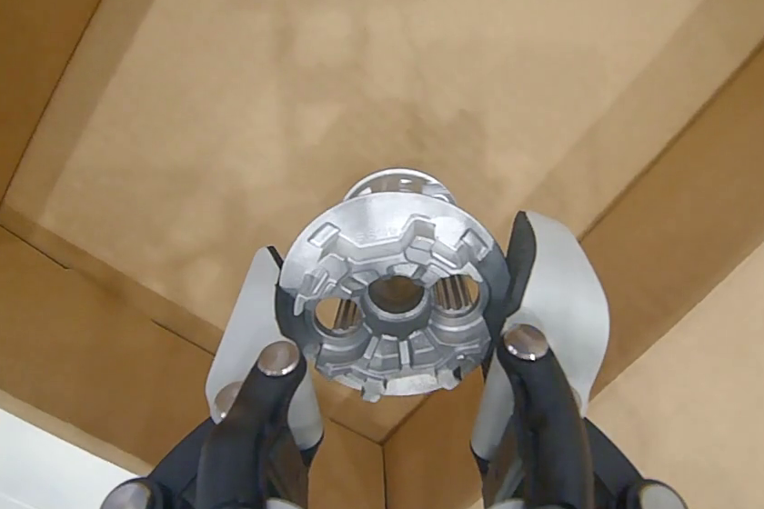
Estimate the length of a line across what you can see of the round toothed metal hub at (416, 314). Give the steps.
Physical size ≈ 5.7 cm
Endpoints: (322, 215), (469, 371)
Apparent size = √((469 − 322)² + (371 − 215)²) = 214 px
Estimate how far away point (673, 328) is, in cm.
13.6
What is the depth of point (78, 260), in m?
0.182
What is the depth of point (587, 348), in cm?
9.3
